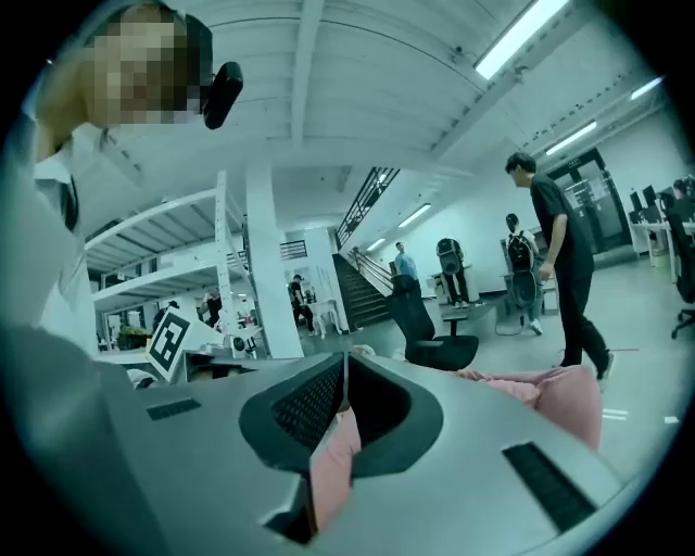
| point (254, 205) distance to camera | 134.1 centimeters. |
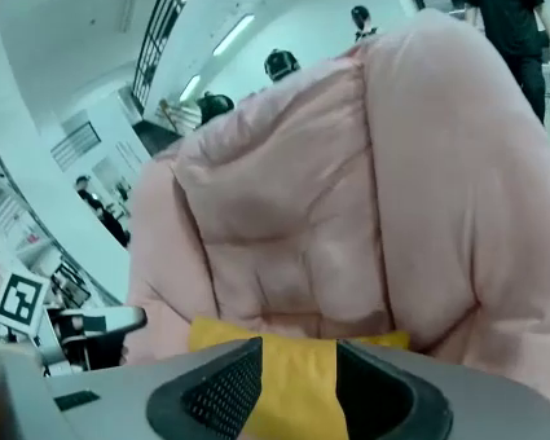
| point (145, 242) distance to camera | 34.2 centimeters. |
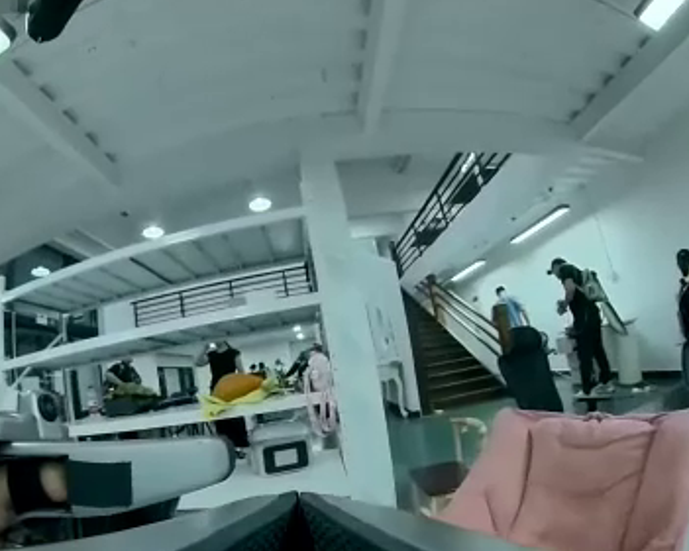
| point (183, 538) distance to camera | 5.0 centimeters. |
